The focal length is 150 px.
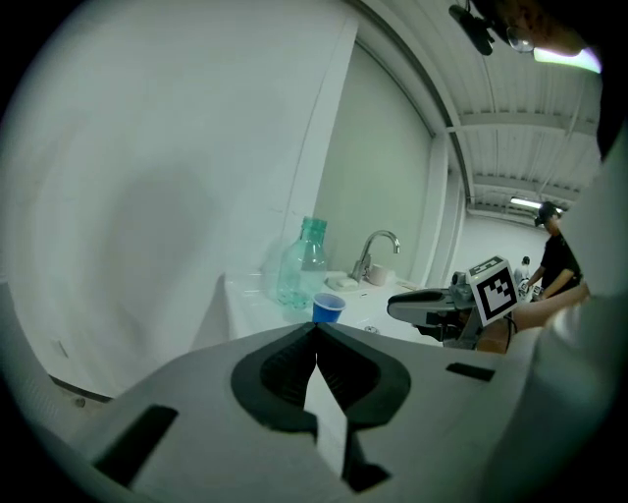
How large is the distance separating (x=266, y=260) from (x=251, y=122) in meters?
0.419

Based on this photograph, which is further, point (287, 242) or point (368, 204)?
point (368, 204)

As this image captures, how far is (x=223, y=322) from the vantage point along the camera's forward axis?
1.350 feet

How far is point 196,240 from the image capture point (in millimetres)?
333

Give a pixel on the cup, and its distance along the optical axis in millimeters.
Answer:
(327, 308), 276 millimeters

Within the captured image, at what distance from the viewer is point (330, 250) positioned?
2.584 ft

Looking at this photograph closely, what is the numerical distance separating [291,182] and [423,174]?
1777mm

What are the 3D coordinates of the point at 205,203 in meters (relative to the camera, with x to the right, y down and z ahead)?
(-0.285, -0.121, 0.326)

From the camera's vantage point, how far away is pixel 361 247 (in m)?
0.951

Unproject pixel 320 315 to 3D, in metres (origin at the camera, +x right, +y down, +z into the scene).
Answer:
(0.011, 0.133, 0.285)

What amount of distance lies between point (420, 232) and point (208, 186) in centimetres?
202.5

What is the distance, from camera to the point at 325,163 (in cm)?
64.7

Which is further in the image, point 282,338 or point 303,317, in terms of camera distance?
point 303,317

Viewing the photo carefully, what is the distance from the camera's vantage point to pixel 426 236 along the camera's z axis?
1547 millimetres

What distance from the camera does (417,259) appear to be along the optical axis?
1606mm

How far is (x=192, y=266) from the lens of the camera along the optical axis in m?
0.339

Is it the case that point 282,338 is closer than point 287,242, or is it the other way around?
point 282,338

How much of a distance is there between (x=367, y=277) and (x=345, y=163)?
617 mm
